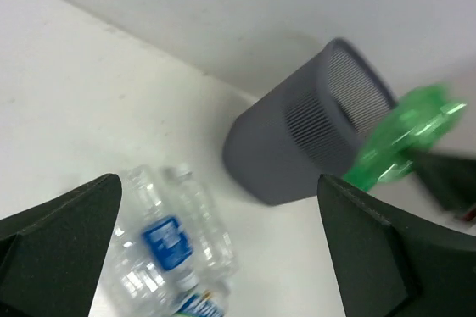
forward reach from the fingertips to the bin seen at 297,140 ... 0.289 m
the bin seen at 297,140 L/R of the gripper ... right
